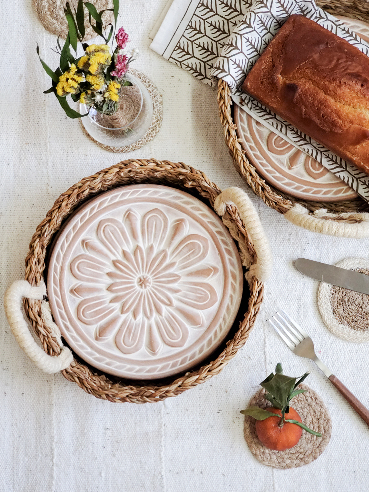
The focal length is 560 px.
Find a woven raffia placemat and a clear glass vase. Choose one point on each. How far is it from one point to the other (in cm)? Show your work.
Woven raffia placemat: at (306, 440), depth ≈ 67.1 cm
Clear glass vase: at (123, 117), depth ≈ 64.3 cm
Offset in the image plane ≈ 43.8 cm
Depth offset = 67.1 − 64.3 = 2.8 cm
Total distance = √(offset in the image plane² + depth offset²) = √(43.8² + 2.8²) = 43.9 cm
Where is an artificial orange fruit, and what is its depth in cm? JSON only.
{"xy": [278, 432], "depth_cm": 62.1}
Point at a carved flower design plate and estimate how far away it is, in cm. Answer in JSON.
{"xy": [144, 282], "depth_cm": 62.8}
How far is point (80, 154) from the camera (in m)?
0.690
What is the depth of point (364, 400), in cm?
68.4
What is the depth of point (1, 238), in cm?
68.2
